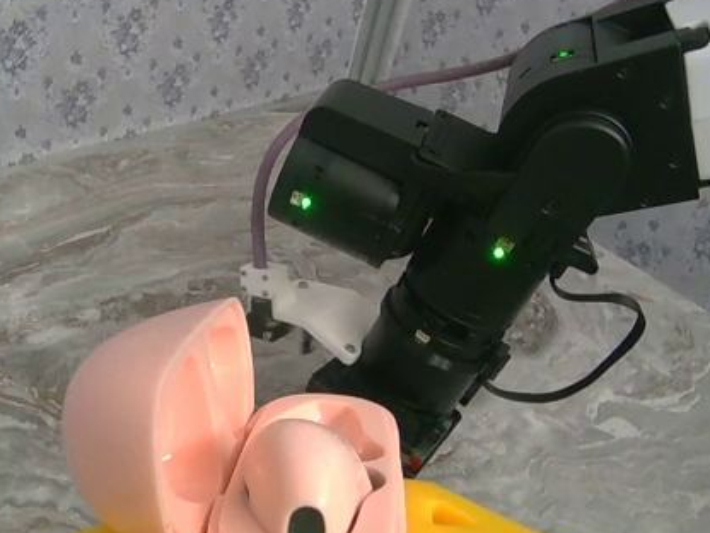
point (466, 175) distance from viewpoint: 27 centimeters.
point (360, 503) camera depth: 7 centimeters.
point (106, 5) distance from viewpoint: 60 centimeters.
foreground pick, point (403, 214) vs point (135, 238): Point (403, 214).
